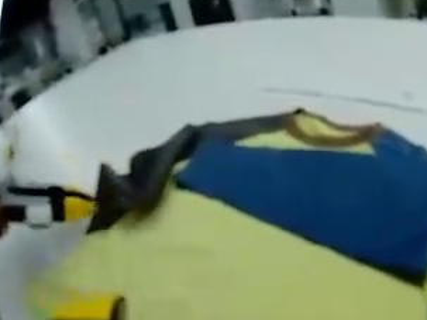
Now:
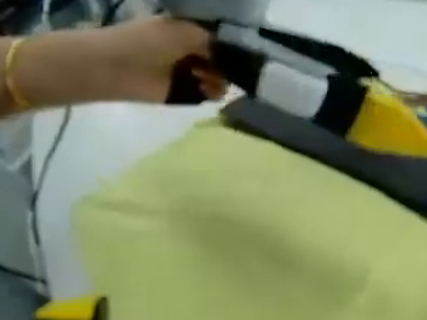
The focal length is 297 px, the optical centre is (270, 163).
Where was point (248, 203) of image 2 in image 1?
[193, 281]
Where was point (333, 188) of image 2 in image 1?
[278, 255]
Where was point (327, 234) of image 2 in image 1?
[277, 309]
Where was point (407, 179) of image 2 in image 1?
[358, 234]
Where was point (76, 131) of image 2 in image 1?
hidden
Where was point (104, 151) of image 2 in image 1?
hidden
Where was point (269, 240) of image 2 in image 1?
out of view
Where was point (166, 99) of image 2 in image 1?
moved
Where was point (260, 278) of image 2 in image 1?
out of view
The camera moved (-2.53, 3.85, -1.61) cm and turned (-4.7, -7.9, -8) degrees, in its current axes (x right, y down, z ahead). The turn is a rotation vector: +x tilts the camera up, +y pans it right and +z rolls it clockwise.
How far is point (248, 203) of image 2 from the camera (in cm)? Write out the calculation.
In image 1: (193, 281)
Lens distortion: too large to triangulate
Estimated depth ≈ 27.1 cm
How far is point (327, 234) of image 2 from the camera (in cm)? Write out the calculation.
In image 1: (277, 309)
Lens distortion: too large to triangulate
Estimated depth ≈ 22.6 cm
